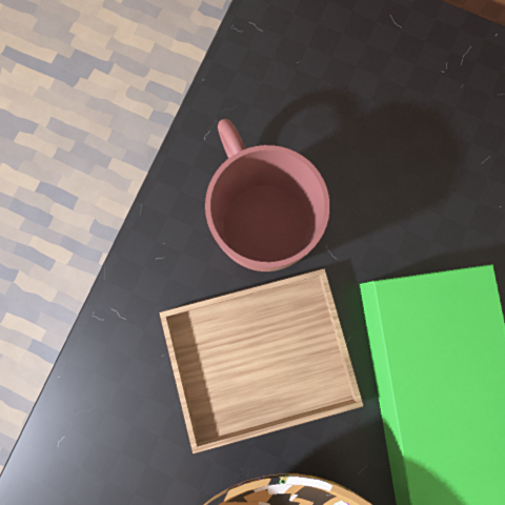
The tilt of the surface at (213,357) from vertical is 90 degrees.
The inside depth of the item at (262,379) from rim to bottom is 1.3 centimetres.
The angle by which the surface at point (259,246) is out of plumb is 90 degrees.
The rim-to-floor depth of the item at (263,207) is 7.3 centimetres.
